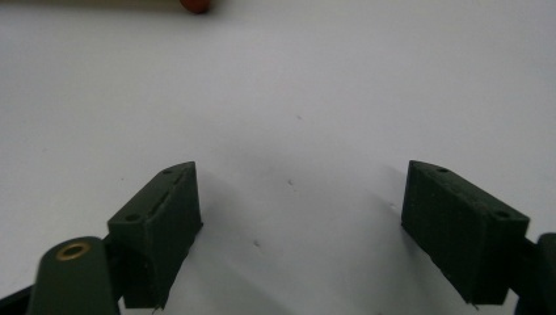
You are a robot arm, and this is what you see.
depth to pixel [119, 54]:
16.4 cm
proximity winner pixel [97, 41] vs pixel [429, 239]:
pixel [429, 239]
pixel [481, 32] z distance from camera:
18.6 cm
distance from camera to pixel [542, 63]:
17.3 cm
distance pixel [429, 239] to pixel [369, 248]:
3.6 cm
